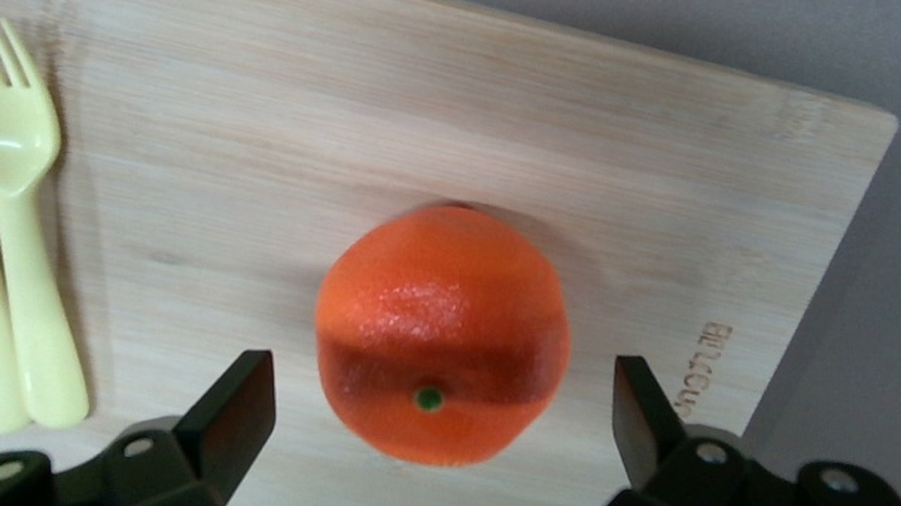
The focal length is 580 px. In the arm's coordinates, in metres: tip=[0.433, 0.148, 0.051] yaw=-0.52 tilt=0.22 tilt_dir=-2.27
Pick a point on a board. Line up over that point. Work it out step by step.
Board: pixel (447, 88)
Going straight down, the gripper lands at: (444, 386)
Error right in the image ≈ 0.000 m
Error up in the image ≈ 0.079 m
Image right, in the arm's axes = (cos(yaw), sin(yaw)) = (cos(-0.52), sin(-0.52)) = (0.868, -0.497)
Image up, in the arm's axes = (-sin(yaw), cos(yaw)) = (0.497, 0.868)
Move = error right × image right + error up × image up = 0.000 × (0.868, -0.497) + 0.079 × (0.497, 0.868) = (0.039, 0.069) m
Target = tip + move = (0.433, 0.148) + (0.039, 0.069) = (0.472, 0.217) m
Distance to move = √(0.039² + 0.069²) = 0.079 m
Already lined up (within 0.02 m)? 0.079 ≥ 0.02, so no
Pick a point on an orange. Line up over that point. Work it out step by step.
Orange: pixel (443, 332)
Going straight down, the gripper lands at: (444, 386)
Error right in the image ≈ 0.001 m
Error up in the image ≈ 0.024 m
Image right, in the arm's axes = (cos(yaw), sin(yaw)) = (cos(-0.52), sin(-0.52)) = (0.868, -0.497)
Image up, in the arm's axes = (-sin(yaw), cos(yaw)) = (0.497, 0.868)
Move = error right × image right + error up × image up = 0.001 × (0.868, -0.497) + 0.024 × (0.497, 0.868) = (0.013, 0.020) m
Target = tip + move = (0.433, 0.148) + (0.013, 0.020) = (0.446, 0.168) m
Distance to move = √(0.013² + 0.020²) = 0.024 m
Already lined up (within 0.02 m)? 0.024 ≥ 0.02, so no
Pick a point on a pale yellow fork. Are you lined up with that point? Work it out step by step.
Pale yellow fork: pixel (33, 252)
Going straight down, the gripper lands at: (444, 386)
Error right in the image ≈ -0.146 m
Error up in the image ≈ 0.025 m
Image right, in the arm's axes = (cos(yaw), sin(yaw)) = (cos(-0.52), sin(-0.52)) = (0.868, -0.497)
Image up, in the arm's axes = (-sin(yaw), cos(yaw)) = (0.497, 0.868)
Move = error right × image right + error up × image up = -0.146 × (0.868, -0.497) + 0.025 × (0.497, 0.868) = (-0.114, 0.094) m
Target = tip + move = (0.433, 0.148) + (-0.114, 0.094) = (0.319, 0.242) m
Distance to move = √((-0.114)² + 0.094²) = 0.148 m
Lined up (within 0.02 m)? 0.148 ≥ 0.02, so no
